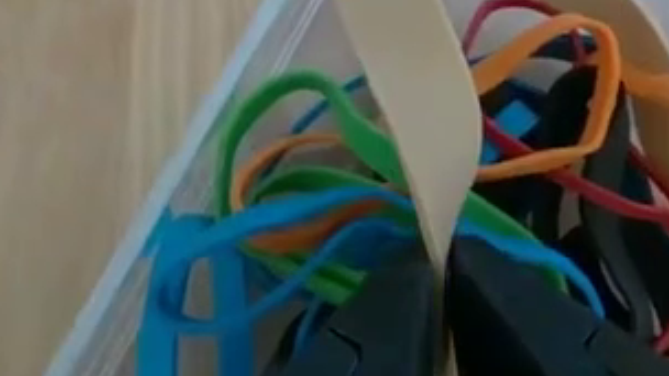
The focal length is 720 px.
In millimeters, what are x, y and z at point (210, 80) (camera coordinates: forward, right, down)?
(151, -26, -23)

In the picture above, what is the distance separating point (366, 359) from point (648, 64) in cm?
12.0

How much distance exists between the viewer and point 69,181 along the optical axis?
0.142 metres

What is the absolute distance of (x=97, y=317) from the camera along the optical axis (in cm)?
14.1

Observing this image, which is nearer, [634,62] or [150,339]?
[150,339]

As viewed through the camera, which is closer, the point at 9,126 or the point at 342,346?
the point at 342,346

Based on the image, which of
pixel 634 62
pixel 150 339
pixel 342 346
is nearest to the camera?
pixel 342 346

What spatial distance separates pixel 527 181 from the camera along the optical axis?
147 millimetres

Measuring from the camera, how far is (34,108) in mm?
141

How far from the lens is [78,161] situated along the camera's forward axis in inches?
5.60

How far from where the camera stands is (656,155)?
0.157 metres

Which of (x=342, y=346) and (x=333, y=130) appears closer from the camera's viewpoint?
(x=342, y=346)

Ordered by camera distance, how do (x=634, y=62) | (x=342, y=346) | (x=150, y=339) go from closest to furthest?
(x=342, y=346) < (x=150, y=339) < (x=634, y=62)

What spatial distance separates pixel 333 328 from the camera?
76mm

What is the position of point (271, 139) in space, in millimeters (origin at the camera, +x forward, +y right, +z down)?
(152, -13, -10)

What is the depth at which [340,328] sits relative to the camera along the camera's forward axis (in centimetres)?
7.5

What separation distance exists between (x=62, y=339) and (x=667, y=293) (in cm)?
12.4

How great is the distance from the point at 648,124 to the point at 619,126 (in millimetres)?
10

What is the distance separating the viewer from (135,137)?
0.479ft

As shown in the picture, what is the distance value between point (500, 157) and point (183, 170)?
6.5 centimetres

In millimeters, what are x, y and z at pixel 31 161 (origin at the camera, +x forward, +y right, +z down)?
(140, -58, -5)

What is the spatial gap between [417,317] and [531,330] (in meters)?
0.012
